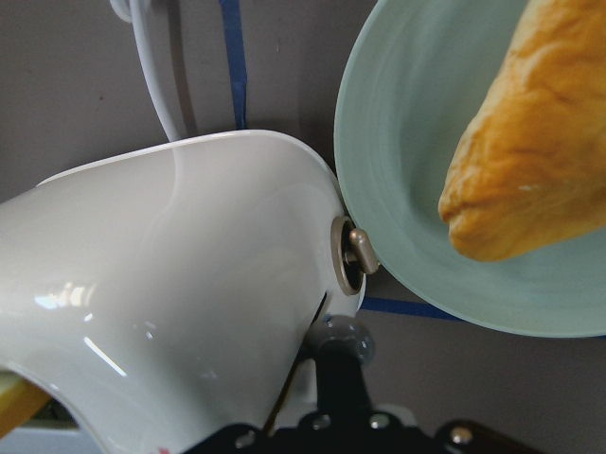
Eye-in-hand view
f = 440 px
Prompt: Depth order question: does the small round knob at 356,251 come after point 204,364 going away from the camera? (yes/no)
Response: yes

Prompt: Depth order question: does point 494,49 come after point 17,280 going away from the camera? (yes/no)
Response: yes

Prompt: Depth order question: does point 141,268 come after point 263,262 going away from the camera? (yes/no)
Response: no

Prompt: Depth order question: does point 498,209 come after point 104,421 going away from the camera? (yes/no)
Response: yes

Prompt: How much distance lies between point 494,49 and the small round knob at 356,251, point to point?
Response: about 11 cm

